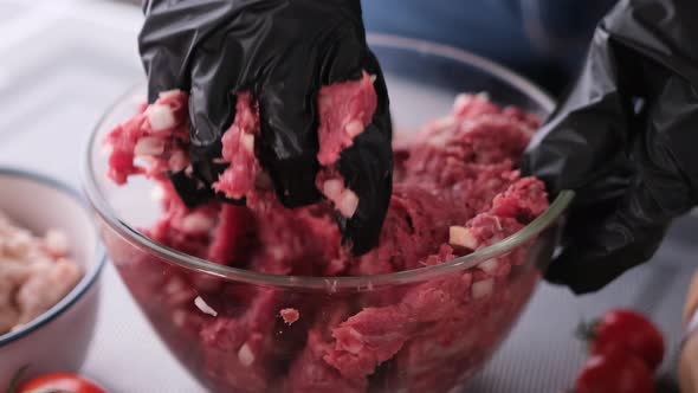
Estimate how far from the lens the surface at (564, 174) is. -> About 50.1 cm
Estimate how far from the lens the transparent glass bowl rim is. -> About 44.7 cm
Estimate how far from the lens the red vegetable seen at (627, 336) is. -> About 56.7 cm
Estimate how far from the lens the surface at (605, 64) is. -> About 49.2 cm
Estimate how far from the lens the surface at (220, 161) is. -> About 44.7 cm
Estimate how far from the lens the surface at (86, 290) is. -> About 51.9 cm
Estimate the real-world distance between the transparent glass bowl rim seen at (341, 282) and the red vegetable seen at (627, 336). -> About 19.0 cm
